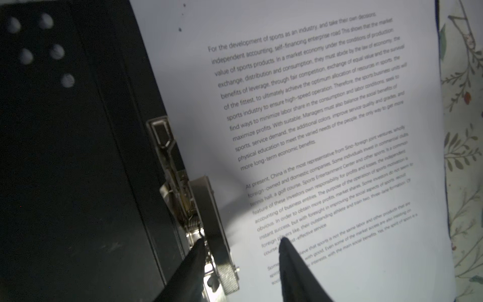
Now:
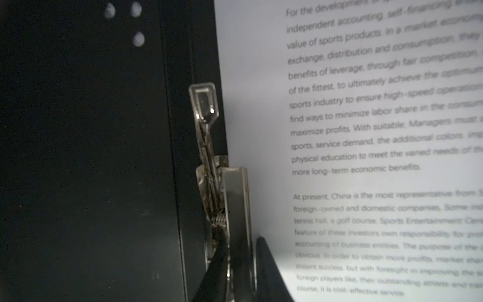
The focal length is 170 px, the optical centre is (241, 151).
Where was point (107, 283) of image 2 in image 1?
out of view
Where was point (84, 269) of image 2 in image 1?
out of view
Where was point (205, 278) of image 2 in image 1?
on the gripper
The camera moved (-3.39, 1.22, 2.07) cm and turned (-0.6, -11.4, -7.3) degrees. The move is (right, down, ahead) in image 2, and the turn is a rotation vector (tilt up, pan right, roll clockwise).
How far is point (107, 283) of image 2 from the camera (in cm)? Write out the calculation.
Match in image 1: out of view, so can't triangulate
Depth by eye ≈ 11.5 cm
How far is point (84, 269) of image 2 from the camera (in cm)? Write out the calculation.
Match in image 1: out of view, so can't triangulate
Depth by eye ≈ 11.4 cm
